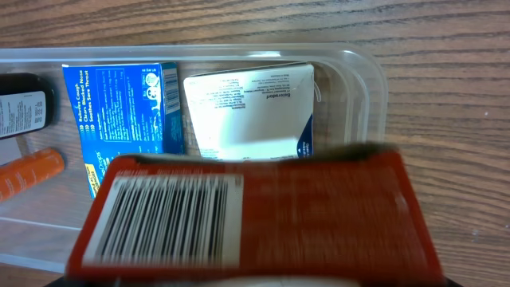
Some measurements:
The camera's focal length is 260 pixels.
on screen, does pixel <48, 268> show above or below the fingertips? below
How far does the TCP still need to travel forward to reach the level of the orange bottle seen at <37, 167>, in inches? 5.3 in
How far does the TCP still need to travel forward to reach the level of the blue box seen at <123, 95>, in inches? 4.5 in
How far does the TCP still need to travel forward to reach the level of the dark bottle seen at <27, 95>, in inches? 5.4 in
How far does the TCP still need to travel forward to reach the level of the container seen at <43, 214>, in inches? 6.3 in
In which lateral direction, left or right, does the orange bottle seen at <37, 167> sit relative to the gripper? left
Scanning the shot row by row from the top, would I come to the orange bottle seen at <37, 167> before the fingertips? yes
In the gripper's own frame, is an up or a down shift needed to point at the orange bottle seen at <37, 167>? down
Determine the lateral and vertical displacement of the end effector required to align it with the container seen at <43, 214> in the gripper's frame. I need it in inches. left: 9.6 in; down: 5.0 in
